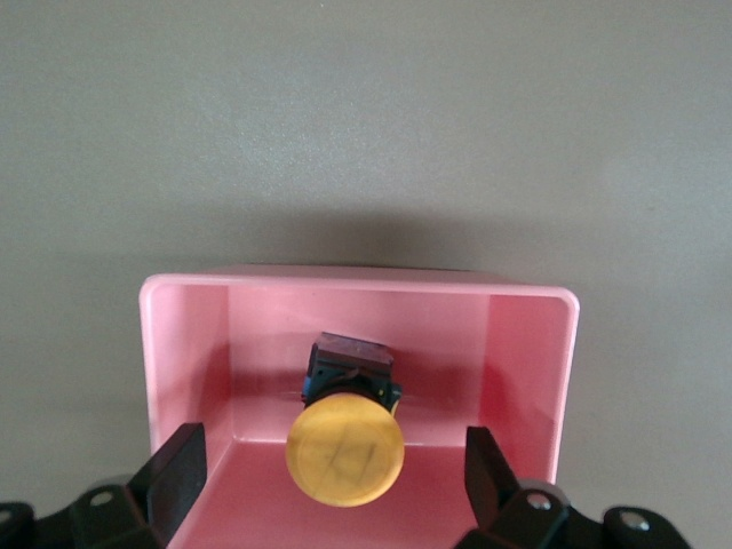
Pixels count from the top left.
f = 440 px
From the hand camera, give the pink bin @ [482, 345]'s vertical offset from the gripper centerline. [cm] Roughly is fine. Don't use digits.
two centimetres up
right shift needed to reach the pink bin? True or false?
true
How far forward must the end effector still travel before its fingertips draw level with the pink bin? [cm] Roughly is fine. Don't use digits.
six centimetres
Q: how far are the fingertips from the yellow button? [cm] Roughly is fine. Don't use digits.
two centimetres
